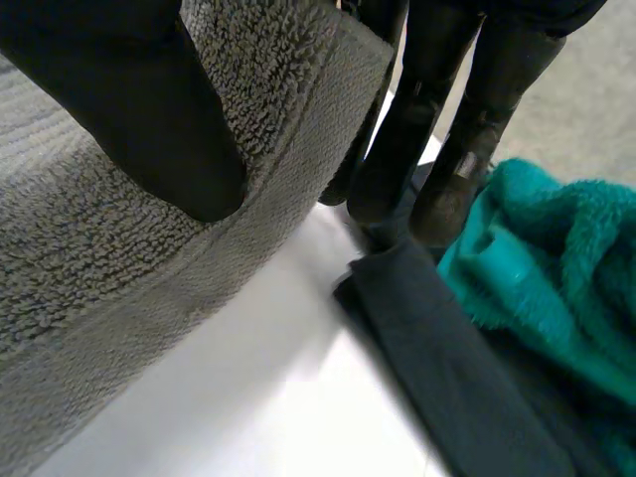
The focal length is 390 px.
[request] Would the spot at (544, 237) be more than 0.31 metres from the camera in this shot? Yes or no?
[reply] No
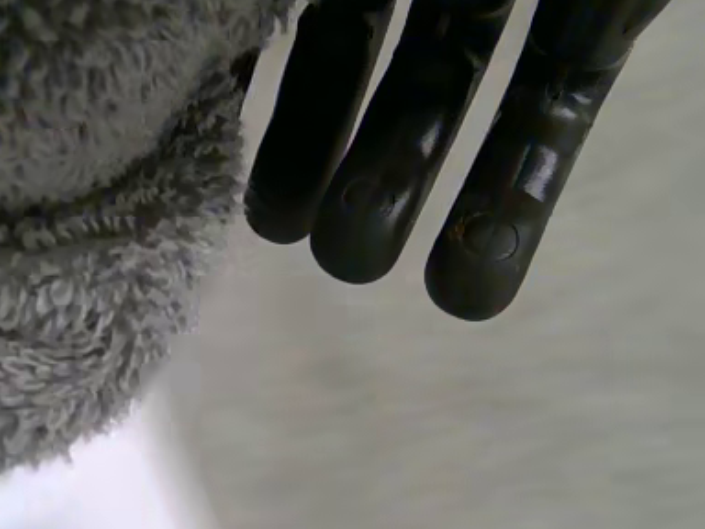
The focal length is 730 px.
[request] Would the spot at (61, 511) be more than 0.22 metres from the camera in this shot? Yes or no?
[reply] Yes
